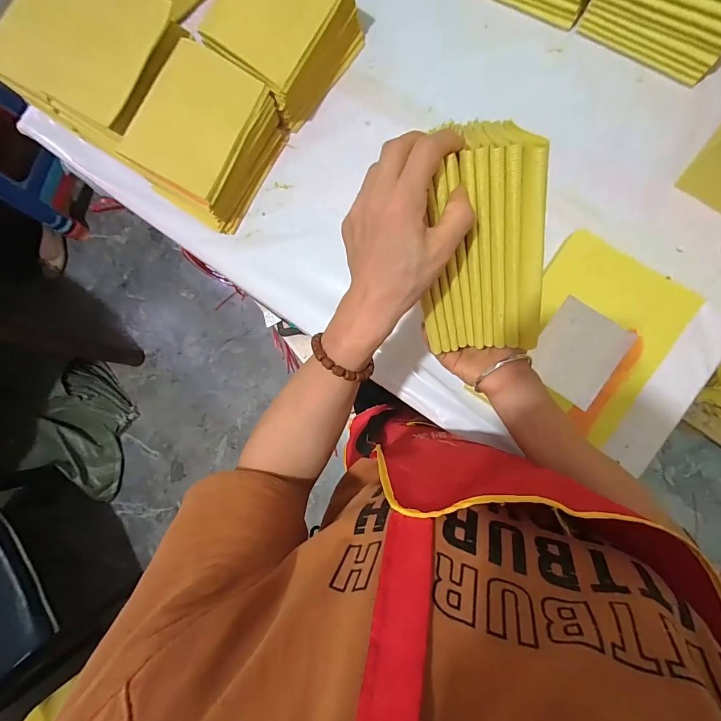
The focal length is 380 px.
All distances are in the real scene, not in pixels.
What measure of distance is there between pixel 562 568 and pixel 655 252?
1.448 feet

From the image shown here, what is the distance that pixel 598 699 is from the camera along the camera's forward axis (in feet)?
0.453

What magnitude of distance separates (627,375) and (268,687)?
45.6 centimetres

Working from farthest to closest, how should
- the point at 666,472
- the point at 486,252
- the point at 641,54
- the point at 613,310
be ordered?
the point at 666,472, the point at 641,54, the point at 613,310, the point at 486,252

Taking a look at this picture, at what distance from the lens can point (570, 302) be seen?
43.4cm

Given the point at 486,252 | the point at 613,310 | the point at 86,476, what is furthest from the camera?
the point at 86,476

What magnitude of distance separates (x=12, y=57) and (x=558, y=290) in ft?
2.416

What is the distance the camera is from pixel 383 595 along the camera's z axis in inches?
6.74

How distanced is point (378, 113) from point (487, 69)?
0.176 metres

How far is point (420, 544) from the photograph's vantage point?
7.67 inches

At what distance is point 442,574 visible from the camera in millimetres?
185

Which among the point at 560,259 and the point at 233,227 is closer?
the point at 560,259

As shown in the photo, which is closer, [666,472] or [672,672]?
[672,672]

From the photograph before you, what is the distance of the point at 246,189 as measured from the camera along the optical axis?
52.7 centimetres

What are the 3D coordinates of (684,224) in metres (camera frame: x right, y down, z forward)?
(0.392, -0.164, 0.451)

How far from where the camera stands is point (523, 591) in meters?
0.185

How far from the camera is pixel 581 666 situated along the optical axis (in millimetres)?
149

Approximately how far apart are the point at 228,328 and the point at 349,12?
116.9 cm

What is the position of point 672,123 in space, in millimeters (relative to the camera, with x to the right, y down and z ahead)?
(396, -299, 479)

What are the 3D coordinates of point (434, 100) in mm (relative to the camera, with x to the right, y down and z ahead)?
(112, -387, 578)

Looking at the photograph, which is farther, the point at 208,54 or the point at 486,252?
the point at 208,54

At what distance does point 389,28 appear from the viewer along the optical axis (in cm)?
55.9

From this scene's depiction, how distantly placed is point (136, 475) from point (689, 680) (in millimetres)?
1758
